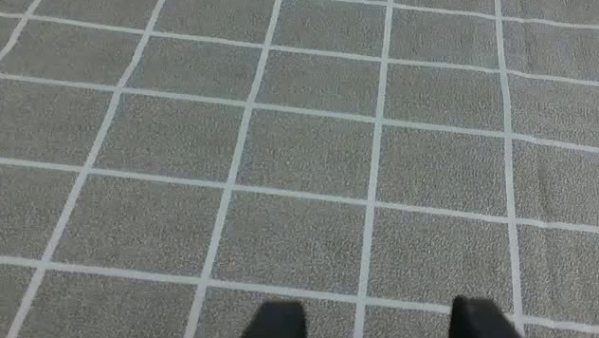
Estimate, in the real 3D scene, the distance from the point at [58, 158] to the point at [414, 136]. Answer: Somewhere around 125 millimeters.
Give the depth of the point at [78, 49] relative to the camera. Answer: It's roughly 337 millimeters from the lens.
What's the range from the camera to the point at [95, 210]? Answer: 279 millimeters, roughly.
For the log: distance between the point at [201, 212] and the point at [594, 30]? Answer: That's roughly 194 millimeters.
